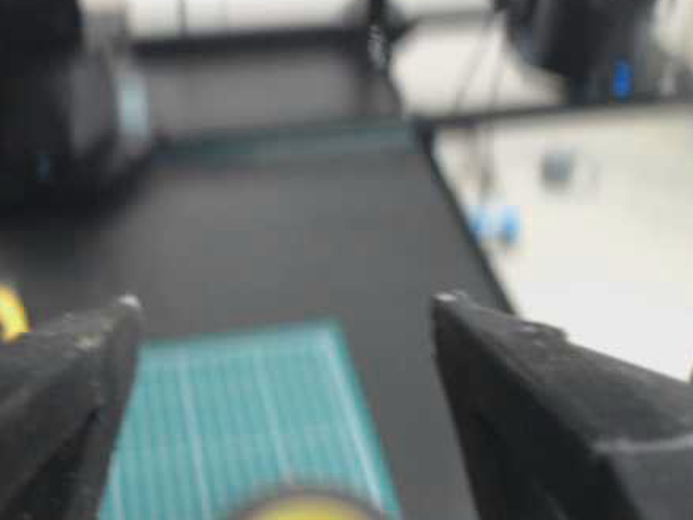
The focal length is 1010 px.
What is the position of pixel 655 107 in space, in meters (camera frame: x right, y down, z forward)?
(0.272, -0.134, 0.900)

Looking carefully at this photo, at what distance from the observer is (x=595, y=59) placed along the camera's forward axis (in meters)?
0.892

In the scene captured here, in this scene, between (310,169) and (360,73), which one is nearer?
(310,169)

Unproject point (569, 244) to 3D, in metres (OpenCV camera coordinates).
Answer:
(0.424, -0.030, 1.937)

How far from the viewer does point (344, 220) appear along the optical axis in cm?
77.2

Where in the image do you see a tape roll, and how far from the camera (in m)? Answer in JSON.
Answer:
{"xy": [305, 508], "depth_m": 0.548}

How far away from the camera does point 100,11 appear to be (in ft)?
2.644

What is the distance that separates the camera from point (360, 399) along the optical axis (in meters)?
0.643

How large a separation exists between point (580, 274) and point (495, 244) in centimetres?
16.7

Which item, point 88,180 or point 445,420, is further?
point 88,180

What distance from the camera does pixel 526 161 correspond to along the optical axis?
2.120 metres

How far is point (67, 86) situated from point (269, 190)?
17.1 cm

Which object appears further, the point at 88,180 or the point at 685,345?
the point at 685,345

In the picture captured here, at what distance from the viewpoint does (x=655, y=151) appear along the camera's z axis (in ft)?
7.135

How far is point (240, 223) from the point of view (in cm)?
76.0

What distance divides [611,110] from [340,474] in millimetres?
457

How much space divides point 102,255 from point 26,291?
0.061 meters

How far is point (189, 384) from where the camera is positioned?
25.26 inches
